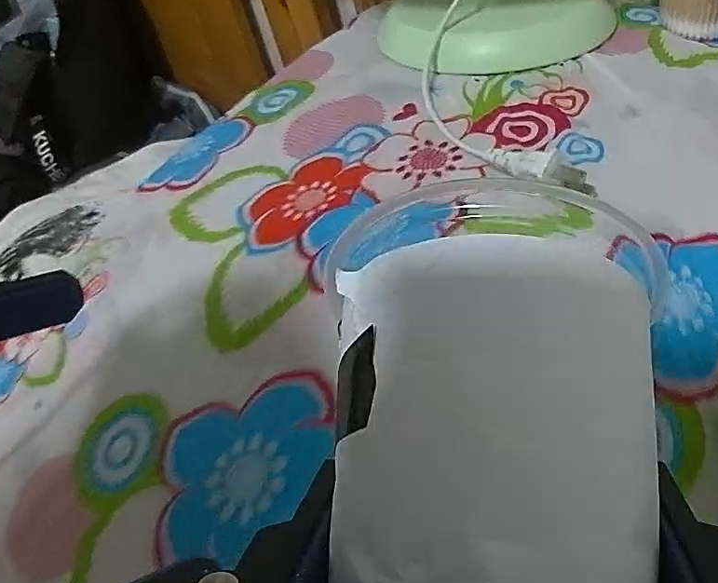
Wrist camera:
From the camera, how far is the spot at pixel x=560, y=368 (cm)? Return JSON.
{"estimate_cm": 8.9}

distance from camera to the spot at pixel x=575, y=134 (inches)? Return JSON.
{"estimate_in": 10.9}

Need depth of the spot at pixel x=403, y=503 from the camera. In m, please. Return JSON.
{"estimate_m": 0.083}

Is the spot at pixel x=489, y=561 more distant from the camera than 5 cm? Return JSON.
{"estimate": true}

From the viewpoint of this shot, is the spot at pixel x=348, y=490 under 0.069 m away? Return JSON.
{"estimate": false}

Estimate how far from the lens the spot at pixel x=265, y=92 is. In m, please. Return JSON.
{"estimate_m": 0.393}

